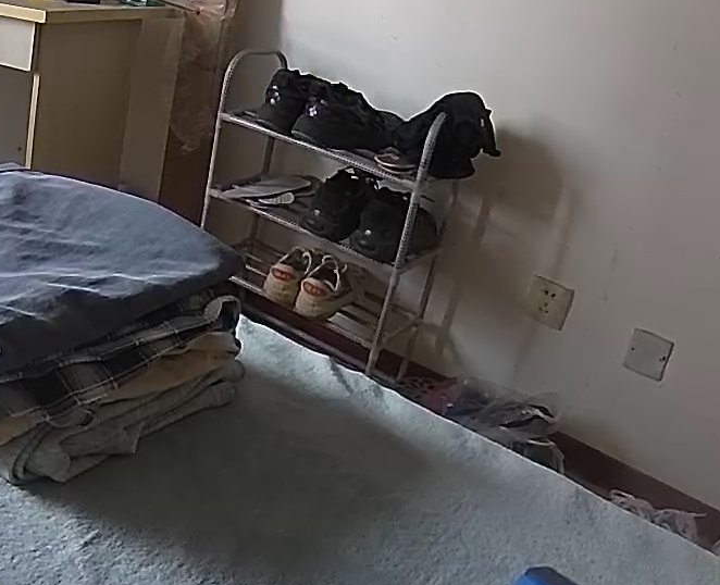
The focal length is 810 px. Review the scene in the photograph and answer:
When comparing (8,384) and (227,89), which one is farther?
(227,89)

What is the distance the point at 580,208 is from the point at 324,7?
2.105ft

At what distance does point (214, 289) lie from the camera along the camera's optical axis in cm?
51.2

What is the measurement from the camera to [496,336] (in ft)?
5.045

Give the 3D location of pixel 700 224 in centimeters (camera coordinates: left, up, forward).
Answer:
(-60.3, 13.2, 133.7)

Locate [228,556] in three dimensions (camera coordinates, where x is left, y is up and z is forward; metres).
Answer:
(0.079, -0.161, 0.471)

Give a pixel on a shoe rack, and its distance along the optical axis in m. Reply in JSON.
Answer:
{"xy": [334, 199], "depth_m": 1.377}

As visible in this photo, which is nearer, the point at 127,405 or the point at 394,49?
the point at 127,405

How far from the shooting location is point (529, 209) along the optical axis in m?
1.470

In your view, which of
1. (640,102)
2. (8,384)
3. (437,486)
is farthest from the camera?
(640,102)

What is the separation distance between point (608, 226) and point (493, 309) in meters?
0.275

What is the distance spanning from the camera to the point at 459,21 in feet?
4.772

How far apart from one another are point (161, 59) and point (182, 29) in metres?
0.077

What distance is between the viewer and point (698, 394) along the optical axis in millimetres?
1394

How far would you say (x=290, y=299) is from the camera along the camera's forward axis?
61.52 inches

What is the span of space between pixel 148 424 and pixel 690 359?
1.151m

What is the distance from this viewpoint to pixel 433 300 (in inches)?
61.01

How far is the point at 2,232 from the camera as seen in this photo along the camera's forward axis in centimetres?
51.0
